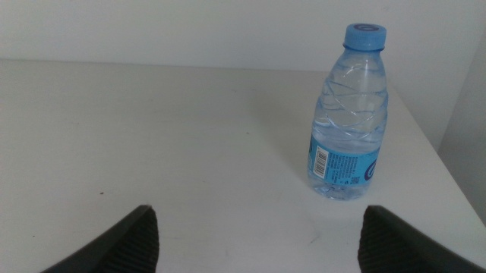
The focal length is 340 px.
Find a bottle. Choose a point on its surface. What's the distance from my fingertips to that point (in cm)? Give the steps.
Where the fingertips would meet: pixel (262, 227), depth: about 11.9 cm
Bottle: pixel (350, 114), depth: about 29.5 cm
Ahead = object depth - fingertip depth = 29.5 - 11.9 = 17.6 cm
Right of the fingertips: about 8.5 cm
Down from the fingertips: about -5.0 cm
Straight-line distance = sqrt(ahead^2 + right^2 + down^2) = sqrt(17.6^2 + 8.5^2 + (-5.0)^2) = 20.2 cm
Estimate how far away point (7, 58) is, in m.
0.649
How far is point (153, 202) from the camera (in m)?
0.339
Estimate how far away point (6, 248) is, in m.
0.290
